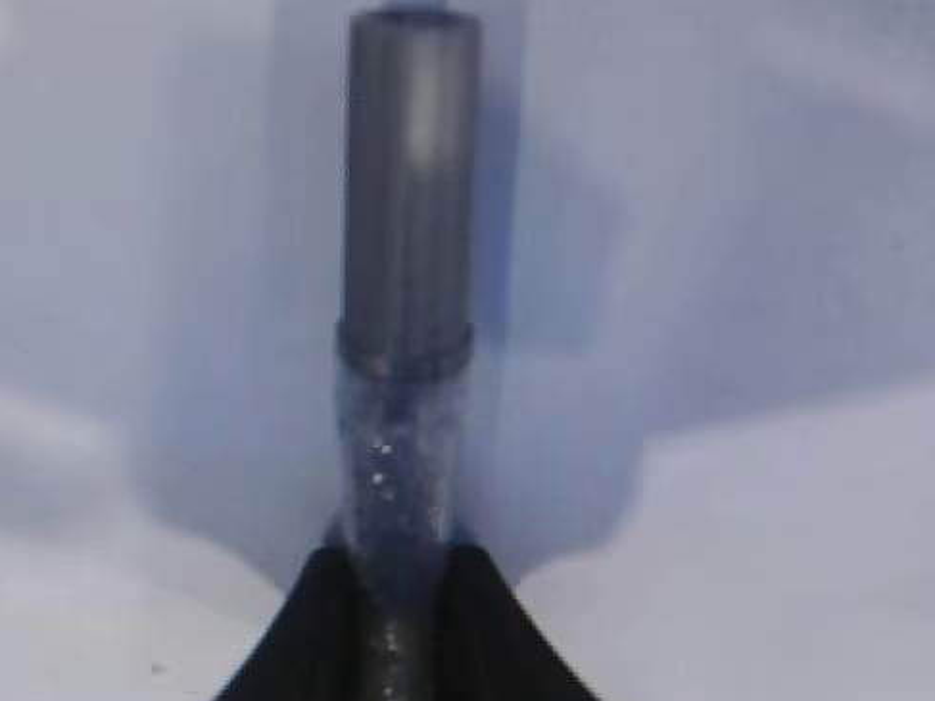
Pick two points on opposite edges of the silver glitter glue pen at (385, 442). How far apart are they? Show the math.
Actual size ≈ 1.3 cm
Endpoints: (343, 441), (458, 444)
Apparent size = √((458 - 343)² + (444 - 441)²) = 115 px
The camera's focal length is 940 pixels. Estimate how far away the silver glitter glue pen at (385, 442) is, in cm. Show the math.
Distance = focal length · actual size / apparent size = 940 · 1.3 / 115 = 10.6 cm
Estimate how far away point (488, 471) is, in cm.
11.1
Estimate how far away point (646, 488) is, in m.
0.111
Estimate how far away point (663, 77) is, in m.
0.087
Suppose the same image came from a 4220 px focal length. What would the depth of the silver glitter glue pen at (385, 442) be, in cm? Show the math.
Distance = focal length · actual size / apparent size = 4220 · 1.3 / 115 = 47.7 cm
